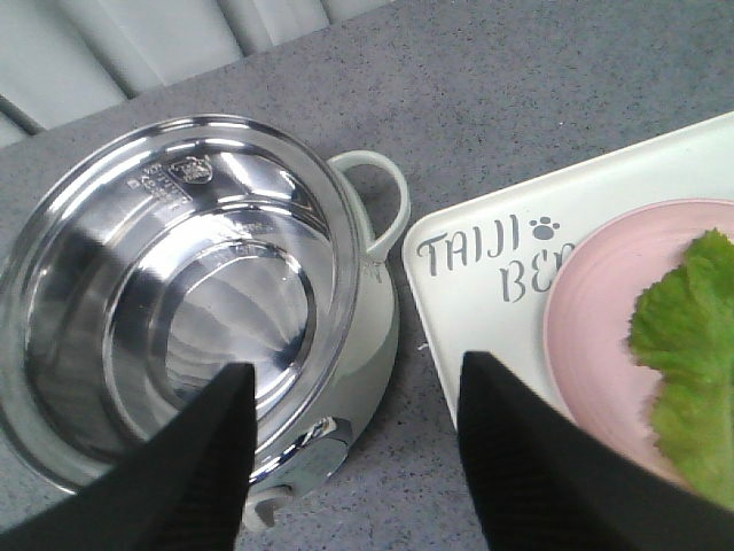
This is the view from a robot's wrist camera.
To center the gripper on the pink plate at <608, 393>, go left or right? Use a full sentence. With respect to the fingers, the pink plate at <608, 393> is located on the right.
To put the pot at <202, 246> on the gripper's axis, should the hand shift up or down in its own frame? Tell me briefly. It's down.
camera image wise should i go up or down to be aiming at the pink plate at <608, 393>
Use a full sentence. To point straight at the pink plate at <608, 393>, the robot's hand shifts in its camera picture down.
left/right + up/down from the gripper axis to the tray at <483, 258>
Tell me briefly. Shift 10.3 centimeters to the right and 9.4 centimeters down.
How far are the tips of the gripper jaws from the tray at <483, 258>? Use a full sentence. The straight-line distance between the gripper tips and the tray at <483, 258> is 32.9 centimeters.
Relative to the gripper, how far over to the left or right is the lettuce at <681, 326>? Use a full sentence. Lining my fingers up with the lettuce at <681, 326> takes a sideways move of 21.3 centimeters to the right.
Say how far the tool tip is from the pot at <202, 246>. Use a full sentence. The separation between the fingertips and the pot at <202, 246> measures 35.2 centimeters.
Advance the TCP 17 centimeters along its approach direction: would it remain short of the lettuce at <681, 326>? yep
